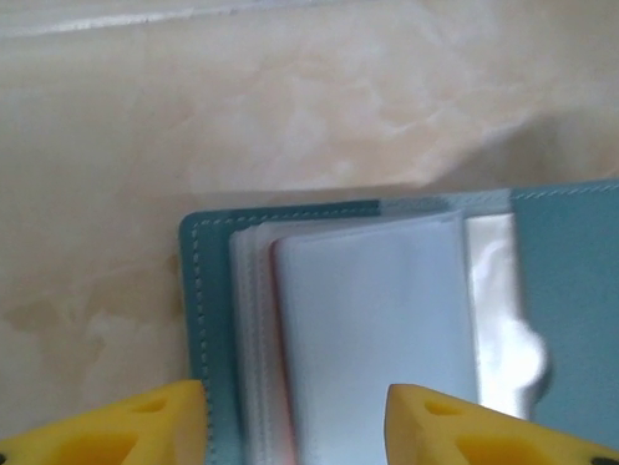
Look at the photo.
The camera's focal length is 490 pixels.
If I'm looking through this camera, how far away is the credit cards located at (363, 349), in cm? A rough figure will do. Roughly 13 cm
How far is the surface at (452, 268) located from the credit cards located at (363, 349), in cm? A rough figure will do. Roughly 4 cm
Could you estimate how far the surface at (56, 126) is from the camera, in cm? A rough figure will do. Roughly 11 cm
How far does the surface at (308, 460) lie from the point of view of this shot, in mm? Roughly 120 mm
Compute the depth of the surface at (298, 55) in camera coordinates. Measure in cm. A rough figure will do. Roughly 14 cm
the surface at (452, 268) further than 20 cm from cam No
